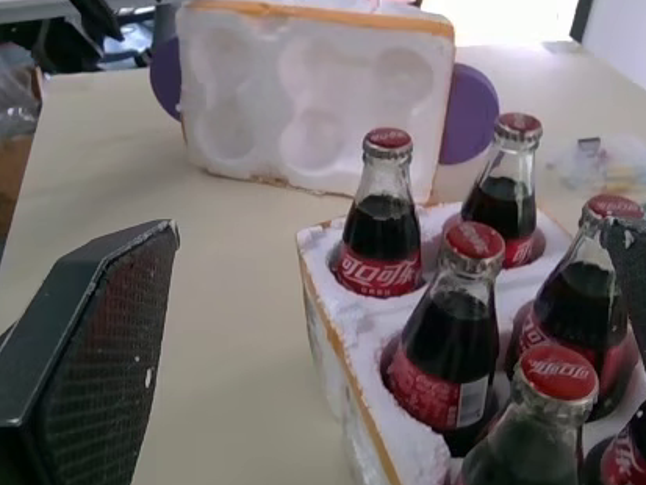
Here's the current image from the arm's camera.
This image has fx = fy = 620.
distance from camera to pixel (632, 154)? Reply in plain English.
Depth: 0.702m.
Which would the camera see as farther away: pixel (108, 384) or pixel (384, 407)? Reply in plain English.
It would be pixel (384, 407).
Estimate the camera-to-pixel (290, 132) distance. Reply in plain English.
Maybe 0.575m.
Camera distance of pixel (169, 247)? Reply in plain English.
It's roughly 0.098m from the lens.
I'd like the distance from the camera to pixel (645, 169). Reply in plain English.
The camera is 0.681m from pixel (645, 169).
